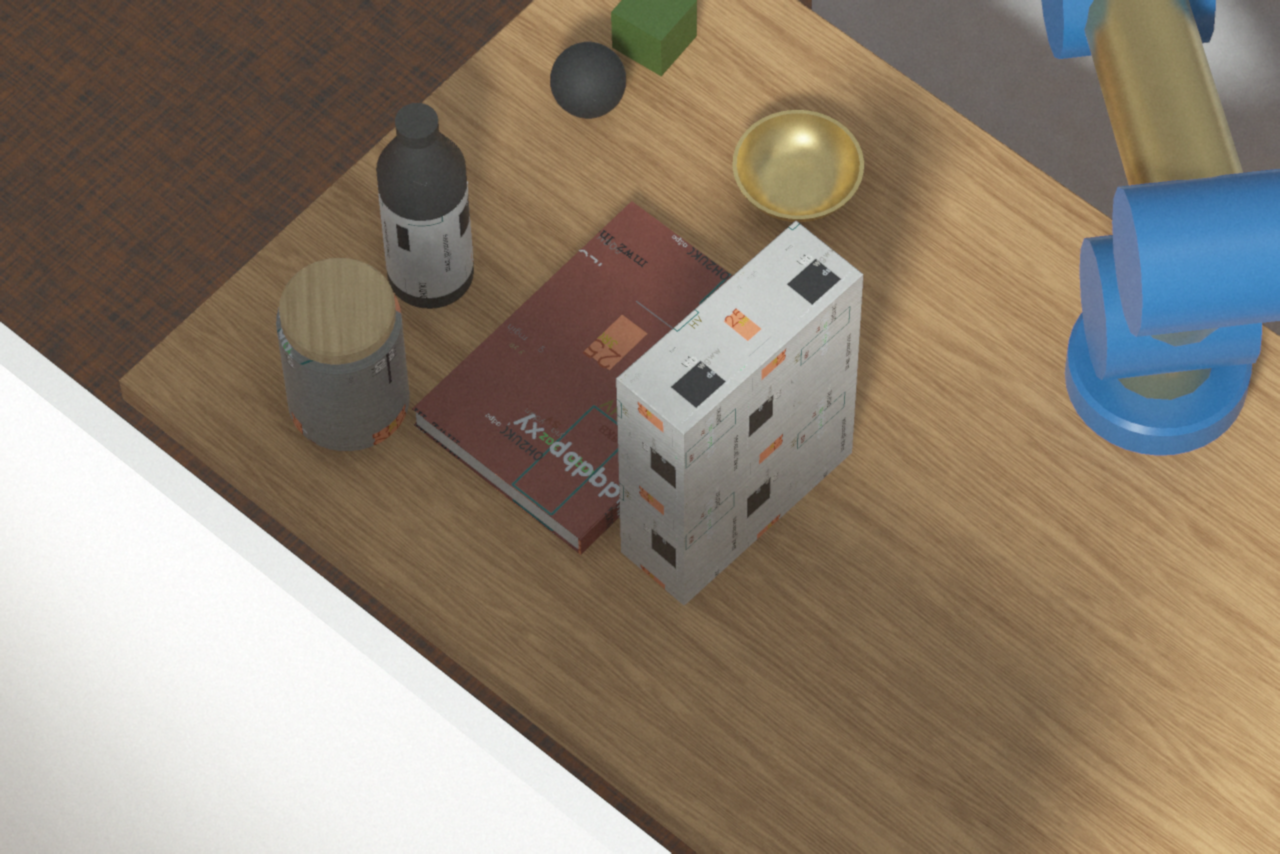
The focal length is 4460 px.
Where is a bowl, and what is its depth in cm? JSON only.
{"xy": [798, 165], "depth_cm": 328.1}
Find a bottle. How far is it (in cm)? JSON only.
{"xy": [425, 211], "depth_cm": 311.6}
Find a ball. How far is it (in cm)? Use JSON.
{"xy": [588, 80], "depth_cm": 326.4}
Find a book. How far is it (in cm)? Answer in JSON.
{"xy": [566, 374], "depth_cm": 316.9}
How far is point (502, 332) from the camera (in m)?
3.188
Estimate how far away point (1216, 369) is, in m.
3.152
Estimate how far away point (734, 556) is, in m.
3.112
